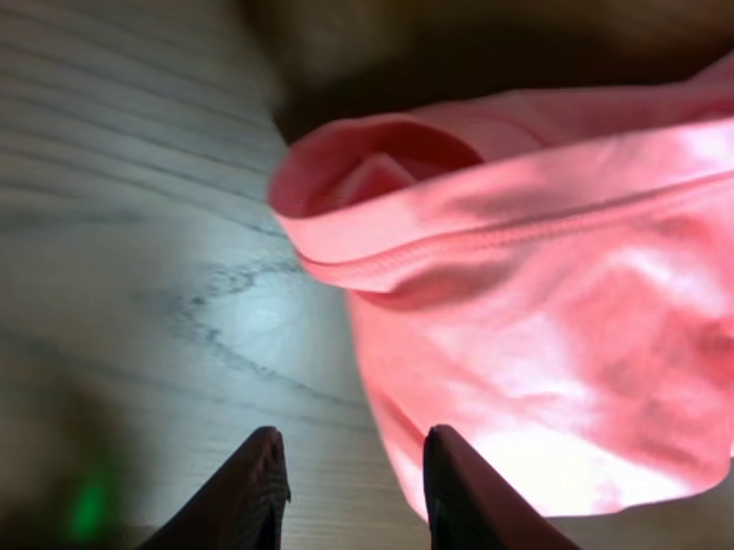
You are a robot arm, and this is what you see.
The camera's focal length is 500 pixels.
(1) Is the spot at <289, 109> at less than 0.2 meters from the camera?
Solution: Yes.
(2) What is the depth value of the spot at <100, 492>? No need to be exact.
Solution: Around 0.21 meters.
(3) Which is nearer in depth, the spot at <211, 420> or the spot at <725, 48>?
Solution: The spot at <725, 48>.
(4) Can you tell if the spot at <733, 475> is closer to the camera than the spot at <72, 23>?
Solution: No.
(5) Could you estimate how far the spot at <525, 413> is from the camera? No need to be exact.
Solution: Around 0.20 meters.
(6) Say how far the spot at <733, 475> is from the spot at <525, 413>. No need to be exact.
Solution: Around 0.21 meters.
